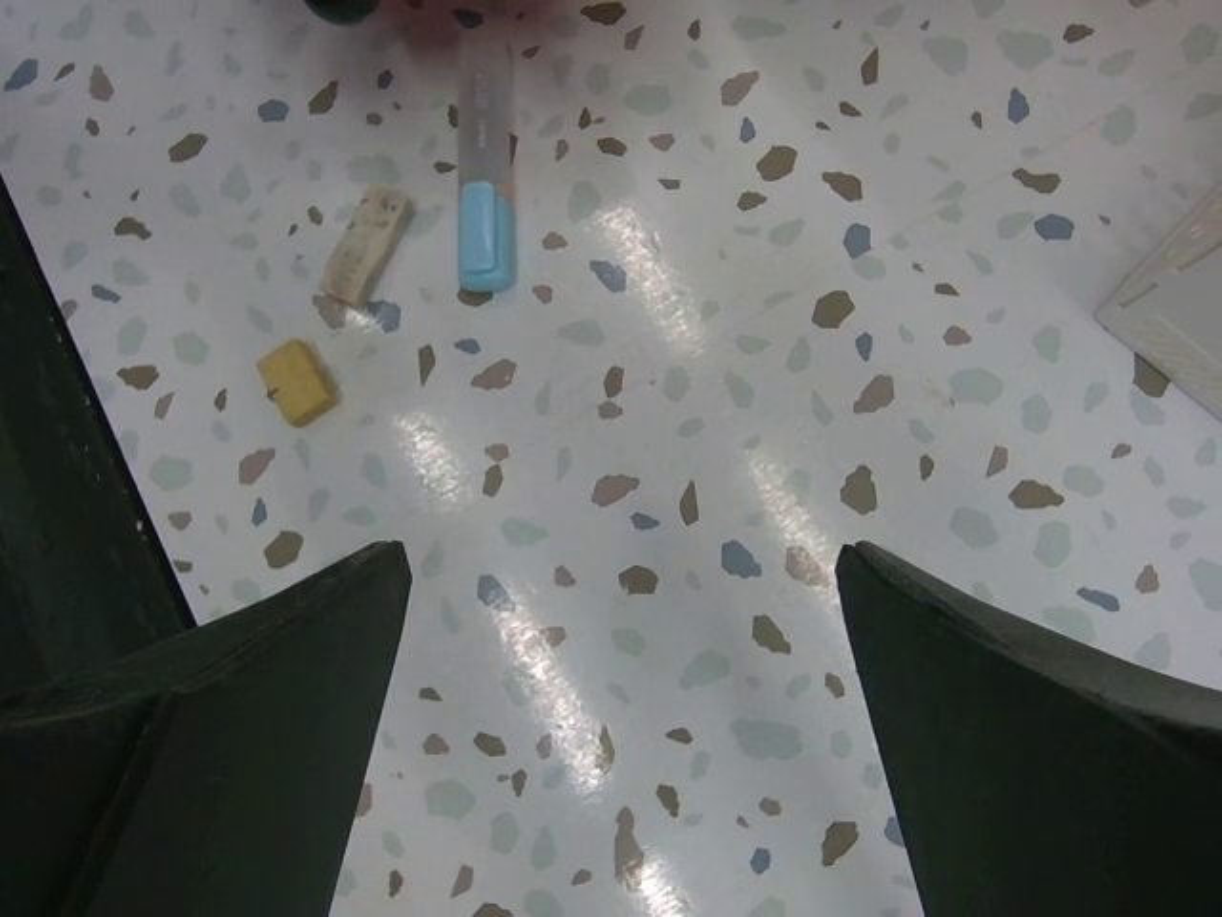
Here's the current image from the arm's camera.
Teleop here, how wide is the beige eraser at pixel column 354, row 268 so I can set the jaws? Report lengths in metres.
about 0.022 m
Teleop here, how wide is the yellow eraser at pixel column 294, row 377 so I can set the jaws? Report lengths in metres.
about 0.025 m
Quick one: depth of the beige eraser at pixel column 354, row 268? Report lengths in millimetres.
about 330 mm
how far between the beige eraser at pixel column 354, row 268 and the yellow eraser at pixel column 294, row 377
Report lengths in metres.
about 0.054 m
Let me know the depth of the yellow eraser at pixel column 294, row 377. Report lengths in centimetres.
about 32.5 cm
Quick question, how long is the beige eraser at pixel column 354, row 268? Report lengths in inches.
about 2.2 in
